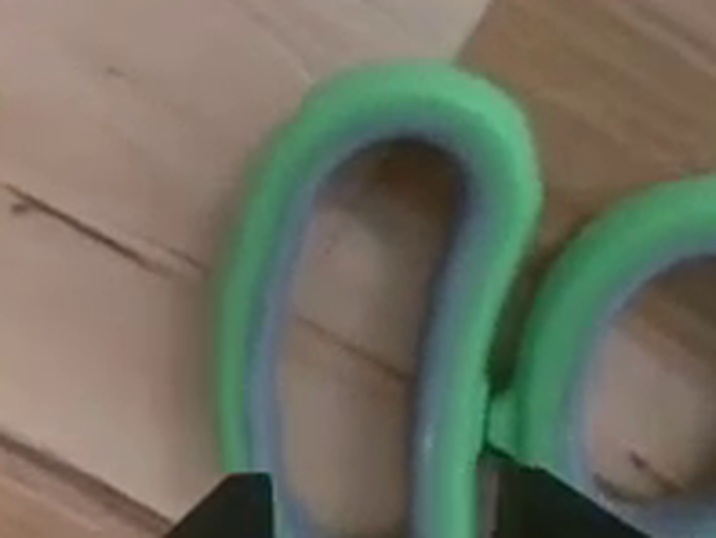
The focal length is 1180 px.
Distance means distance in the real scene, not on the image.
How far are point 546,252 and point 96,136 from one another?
0.054 metres

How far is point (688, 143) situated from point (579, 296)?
20mm

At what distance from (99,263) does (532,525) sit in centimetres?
7.4

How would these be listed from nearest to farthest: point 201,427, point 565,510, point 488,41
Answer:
point 565,510 → point 488,41 → point 201,427

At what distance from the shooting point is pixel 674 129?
5.12 inches

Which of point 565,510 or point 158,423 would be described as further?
point 158,423

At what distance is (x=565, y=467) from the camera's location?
0.142 m

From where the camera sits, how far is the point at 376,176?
136mm

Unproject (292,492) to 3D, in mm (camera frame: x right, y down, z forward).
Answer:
(-9, 29, 153)

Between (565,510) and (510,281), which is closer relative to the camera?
(565,510)

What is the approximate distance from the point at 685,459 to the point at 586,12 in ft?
0.181

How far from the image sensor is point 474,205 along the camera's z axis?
0.434ft

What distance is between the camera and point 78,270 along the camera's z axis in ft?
0.477

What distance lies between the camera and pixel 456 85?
0.128 meters

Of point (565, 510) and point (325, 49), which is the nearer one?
point (565, 510)

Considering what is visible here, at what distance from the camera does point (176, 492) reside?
0.512 feet

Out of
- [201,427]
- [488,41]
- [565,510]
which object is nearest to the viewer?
[565,510]

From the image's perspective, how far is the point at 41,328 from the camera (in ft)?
0.490

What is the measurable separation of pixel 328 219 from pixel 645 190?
3.6cm

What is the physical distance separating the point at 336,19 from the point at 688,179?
0.042 m

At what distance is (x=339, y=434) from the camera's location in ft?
0.490

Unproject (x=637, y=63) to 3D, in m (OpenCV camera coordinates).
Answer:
(0.029, -0.022, 0.128)

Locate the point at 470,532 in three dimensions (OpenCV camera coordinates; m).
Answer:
(0.014, 0.033, 0.149)
